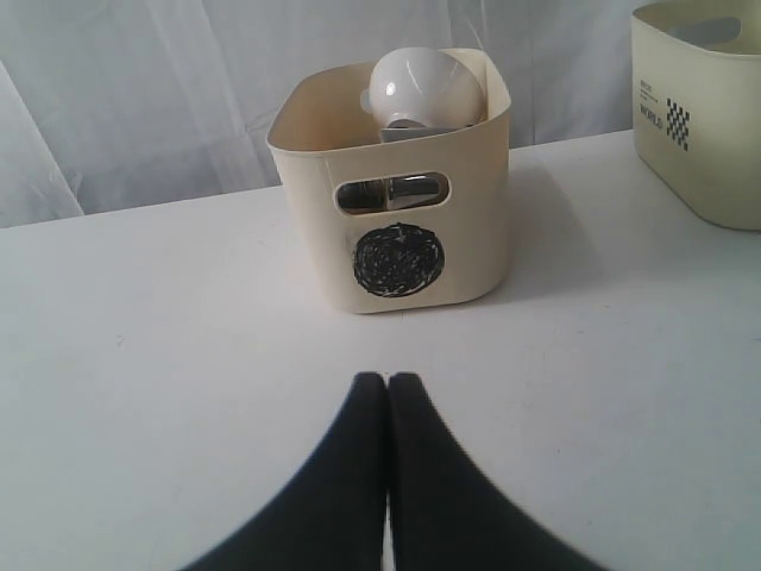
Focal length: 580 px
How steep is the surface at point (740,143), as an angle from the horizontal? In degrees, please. 84 degrees
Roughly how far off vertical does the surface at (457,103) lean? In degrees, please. 11 degrees
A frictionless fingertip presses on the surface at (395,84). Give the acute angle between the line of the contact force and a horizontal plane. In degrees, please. 26 degrees
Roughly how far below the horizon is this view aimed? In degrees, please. 32 degrees
